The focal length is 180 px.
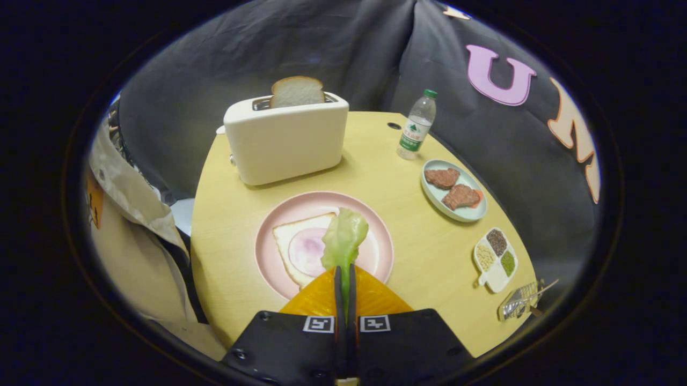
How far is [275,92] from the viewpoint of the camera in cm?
22.7

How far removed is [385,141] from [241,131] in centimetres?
40.7

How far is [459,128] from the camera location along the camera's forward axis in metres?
0.522

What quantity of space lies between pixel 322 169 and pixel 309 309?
12.55 inches

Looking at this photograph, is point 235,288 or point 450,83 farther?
point 450,83

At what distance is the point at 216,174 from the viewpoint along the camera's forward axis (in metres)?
0.326

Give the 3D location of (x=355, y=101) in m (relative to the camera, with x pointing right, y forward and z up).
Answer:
(0.038, 0.747, 0.566)

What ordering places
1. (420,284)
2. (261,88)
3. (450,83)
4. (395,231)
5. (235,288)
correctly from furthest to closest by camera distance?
(261,88) > (450,83) > (395,231) > (420,284) > (235,288)

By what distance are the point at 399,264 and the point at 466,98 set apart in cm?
67.0

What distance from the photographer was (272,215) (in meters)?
0.257

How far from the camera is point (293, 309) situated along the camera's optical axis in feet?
0.252

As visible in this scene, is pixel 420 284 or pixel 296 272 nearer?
pixel 296 272

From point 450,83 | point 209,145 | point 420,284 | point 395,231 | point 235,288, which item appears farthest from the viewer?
point 209,145

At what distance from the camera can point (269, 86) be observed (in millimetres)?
538

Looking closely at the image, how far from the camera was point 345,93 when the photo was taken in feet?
2.282

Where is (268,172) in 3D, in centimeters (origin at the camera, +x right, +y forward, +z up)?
(-14.7, 29.7, 5.7)

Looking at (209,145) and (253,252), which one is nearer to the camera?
(253,252)

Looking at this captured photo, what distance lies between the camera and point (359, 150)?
44.4cm

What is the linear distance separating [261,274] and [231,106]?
0.328m

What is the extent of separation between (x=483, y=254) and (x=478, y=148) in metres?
0.446

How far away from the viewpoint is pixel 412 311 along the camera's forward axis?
66 millimetres

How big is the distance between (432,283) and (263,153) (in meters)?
0.386

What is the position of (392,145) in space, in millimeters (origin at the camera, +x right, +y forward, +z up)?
(132, 493, 189)
